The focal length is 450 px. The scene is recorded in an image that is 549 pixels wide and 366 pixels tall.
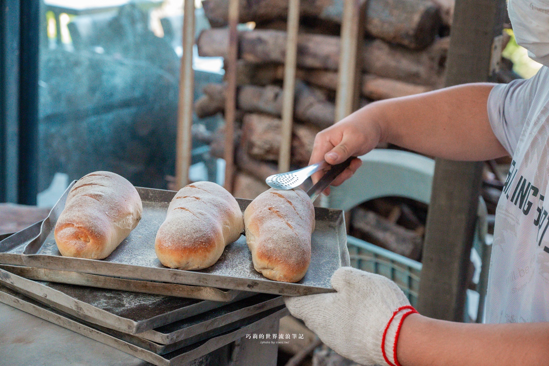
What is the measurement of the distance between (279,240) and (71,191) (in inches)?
24.3

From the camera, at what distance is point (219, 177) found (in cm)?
524

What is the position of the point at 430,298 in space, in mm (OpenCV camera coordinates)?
(863, 642, 2510)

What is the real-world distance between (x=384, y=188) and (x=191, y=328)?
2234 mm

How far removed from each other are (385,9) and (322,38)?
1.87 ft

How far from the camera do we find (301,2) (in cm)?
346

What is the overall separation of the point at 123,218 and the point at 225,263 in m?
0.30

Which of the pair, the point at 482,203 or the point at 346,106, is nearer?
the point at 482,203

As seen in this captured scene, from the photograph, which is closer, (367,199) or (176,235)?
(176,235)

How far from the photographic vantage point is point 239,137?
418 centimetres

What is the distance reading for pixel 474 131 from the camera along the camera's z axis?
5.16 ft

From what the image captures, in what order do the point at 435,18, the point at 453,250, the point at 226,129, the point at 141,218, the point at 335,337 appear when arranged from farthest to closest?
the point at 226,129
the point at 435,18
the point at 453,250
the point at 141,218
the point at 335,337

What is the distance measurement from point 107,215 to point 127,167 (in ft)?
13.0

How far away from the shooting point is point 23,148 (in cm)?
427

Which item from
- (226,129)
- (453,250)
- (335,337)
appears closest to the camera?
(335,337)

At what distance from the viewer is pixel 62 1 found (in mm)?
4441

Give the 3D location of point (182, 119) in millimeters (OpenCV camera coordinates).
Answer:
(-793, -549, 3922)

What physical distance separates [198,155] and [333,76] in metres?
2.16

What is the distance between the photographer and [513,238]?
3.98ft

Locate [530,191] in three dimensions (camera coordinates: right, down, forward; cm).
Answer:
(65, 2, 115)

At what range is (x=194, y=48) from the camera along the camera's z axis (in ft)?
13.0

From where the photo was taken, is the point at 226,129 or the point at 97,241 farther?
the point at 226,129

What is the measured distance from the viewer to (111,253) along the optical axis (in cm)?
111
